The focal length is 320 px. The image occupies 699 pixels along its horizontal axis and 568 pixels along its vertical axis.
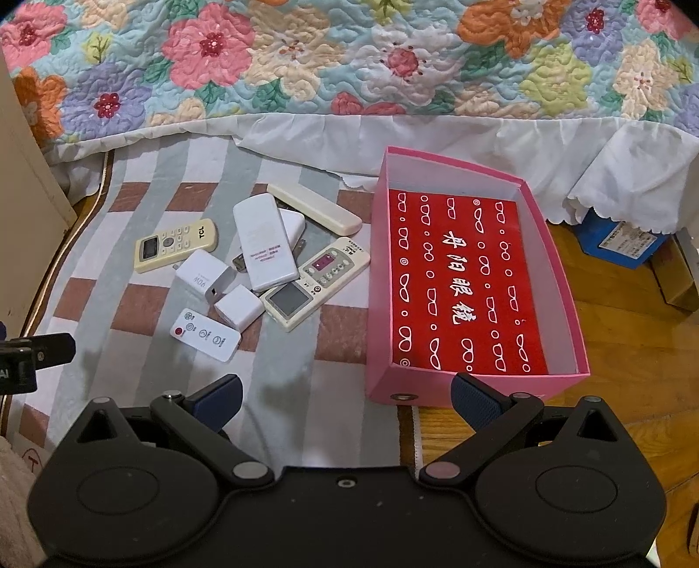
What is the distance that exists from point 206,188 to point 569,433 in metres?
0.535

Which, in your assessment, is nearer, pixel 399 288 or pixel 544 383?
pixel 544 383

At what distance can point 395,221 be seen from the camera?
15.38 inches

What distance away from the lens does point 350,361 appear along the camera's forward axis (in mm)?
345

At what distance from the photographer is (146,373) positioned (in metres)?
0.315

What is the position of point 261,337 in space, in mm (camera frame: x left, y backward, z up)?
(92, -350, -38)

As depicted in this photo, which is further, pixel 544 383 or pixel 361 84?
pixel 361 84

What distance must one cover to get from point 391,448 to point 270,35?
0.542 meters

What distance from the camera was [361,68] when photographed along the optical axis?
1.112 ft

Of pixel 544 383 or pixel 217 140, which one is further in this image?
pixel 217 140

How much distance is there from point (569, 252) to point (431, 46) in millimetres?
409

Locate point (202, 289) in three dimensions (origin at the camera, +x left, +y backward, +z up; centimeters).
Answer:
(16.1, -34.5, 1.6)

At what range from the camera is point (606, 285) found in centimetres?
44.6

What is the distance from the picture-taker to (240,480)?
0.053 metres

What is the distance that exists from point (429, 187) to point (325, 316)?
22.1 cm

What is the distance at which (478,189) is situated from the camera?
0.401 metres

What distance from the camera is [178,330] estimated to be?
340mm
